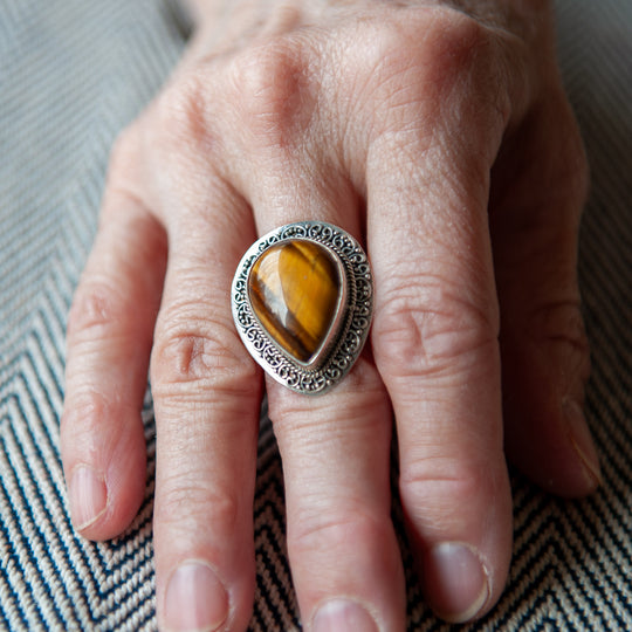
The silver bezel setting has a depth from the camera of 6.2 inches.
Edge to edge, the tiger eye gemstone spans 0.5 inches.
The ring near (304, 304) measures 0.9 inches across.
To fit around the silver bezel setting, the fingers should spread 0.9 inches.
